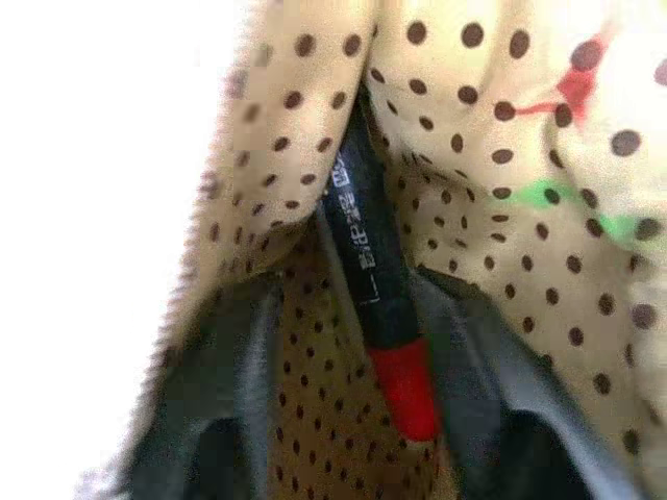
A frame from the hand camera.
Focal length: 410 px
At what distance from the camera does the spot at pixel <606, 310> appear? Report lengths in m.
Roughly 0.073 m.
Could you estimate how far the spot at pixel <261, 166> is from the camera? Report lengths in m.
Roughly 0.079 m.
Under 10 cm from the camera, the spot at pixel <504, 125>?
Yes.
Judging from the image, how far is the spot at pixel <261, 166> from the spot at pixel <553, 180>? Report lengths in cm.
Roughly 5.7 cm.
